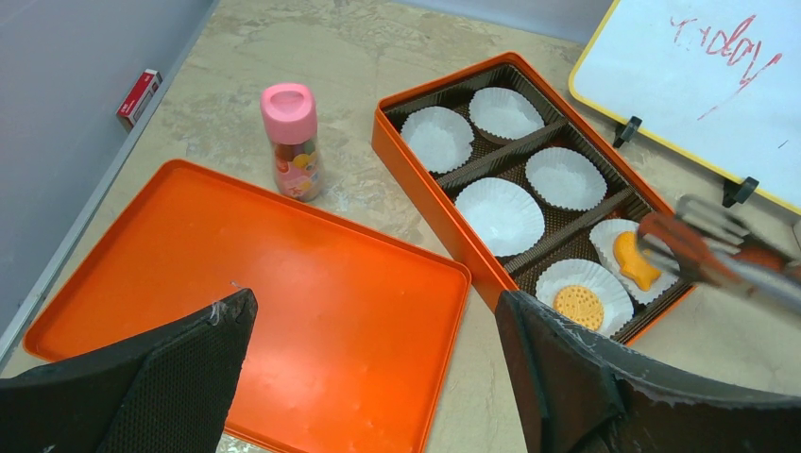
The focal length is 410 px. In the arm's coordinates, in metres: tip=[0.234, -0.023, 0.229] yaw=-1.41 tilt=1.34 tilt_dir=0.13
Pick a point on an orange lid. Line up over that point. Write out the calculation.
Orange lid: pixel (284, 274)
Spot straight below the gripper: (364, 387)
Offset right in the picture ≈ -0.078 m
Offset up in the picture ≈ 0.097 m
Picture right, in the arm's axes = (cos(yaw), sin(yaw)) = (cos(-1.41), sin(-1.41)) = (0.160, -0.987)
Picture up, in the arm's axes = (-sin(yaw), cos(yaw)) = (0.987, 0.160)
Move = offset right × picture right + offset up × picture up = -0.078 × (0.160, -0.987) + 0.097 × (0.987, 0.160) = (0.083, 0.093) m
New position = tip + move = (0.234, -0.023) + (0.083, 0.093) = (0.317, 0.070) m
Length of the move = √(0.083² + 0.093²) = 0.125 m
Lined up to begin with (within 0.02 m)? 0.125 ≥ 0.02, so no
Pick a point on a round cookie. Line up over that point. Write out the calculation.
Round cookie: pixel (578, 302)
Spot straight below the gripper: (364, 387)
Offset right in the picture ≈ 0.200 m
Offset up in the picture ≈ 0.078 m
Picture right, in the arm's axes = (cos(yaw), sin(yaw)) = (cos(-1.41), sin(-1.41)) = (0.160, -0.987)
Picture up, in the arm's axes = (-sin(yaw), cos(yaw)) = (0.987, 0.160)
Move = offset right × picture right + offset up × picture up = 0.200 × (0.160, -0.987) + 0.078 × (0.987, 0.160) = (0.109, -0.185) m
New position = tip + move = (0.234, -0.023) + (0.109, -0.185) = (0.343, -0.208) m
Length of the move = √(0.109² + (-0.185)²) = 0.215 m
Lined up to begin with (within 0.02 m)? 0.215 ≥ 0.02, so no
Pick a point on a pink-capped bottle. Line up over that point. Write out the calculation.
Pink-capped bottle: pixel (293, 142)
Spot straight below the gripper: (364, 387)
Offset right in the picture ≈ -0.069 m
Offset up in the picture ≈ 0.172 m
Picture right, in the arm's axes = (cos(yaw), sin(yaw)) = (cos(-1.41), sin(-1.41)) = (0.160, -0.987)
Picture up, in the arm's axes = (-sin(yaw), cos(yaw)) = (0.987, 0.160)
Move = offset right × picture right + offset up × picture up = -0.069 × (0.160, -0.987) + 0.172 × (0.987, 0.160) = (0.159, 0.096) m
New position = tip + move = (0.234, -0.023) + (0.159, 0.096) = (0.393, 0.073) m
Length of the move = √(0.159² + 0.096²) = 0.186 m
Lined up to begin with (within 0.02 m)? 0.186 ≥ 0.02, so no
